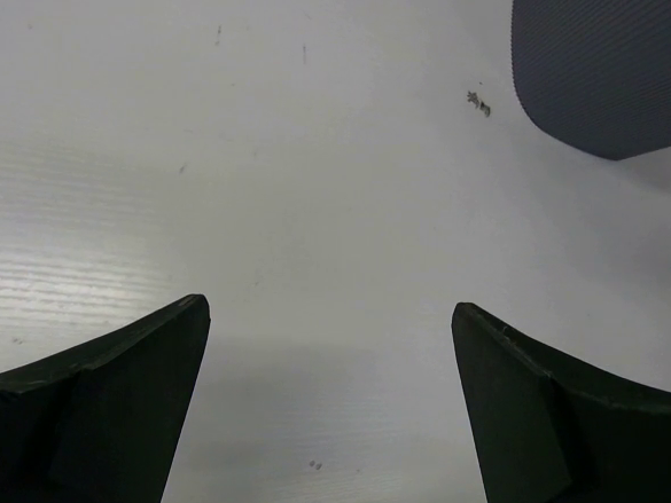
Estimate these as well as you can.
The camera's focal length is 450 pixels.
1. Find the depth of point (655, 183). Tell me briefly.
20.5 in from the camera.
2. If I'm looking through this camera, how far away is point (419, 456)? Answer in a sentence.
That's 12.9 in.
3. Nearer to camera: point (458, 415), or point (585, 222)? Answer in a sentence.
Point (458, 415) is nearer the lens.
4. Determine the distance from point (124, 246) to point (200, 49). Tell me briefly.
Roughly 5.6 in in a straight line.
5. How far is it from point (419, 456) over to point (585, 222)? Answer in a sentence.
It comes to 11.6 in.
6. Is point (124, 246) or point (34, 397) the nearer one? Answer in a sentence.
That would be point (34, 397).
7. How far does the camera sit from point (200, 49)? Tell me briefly.
Close to 12.1 in.
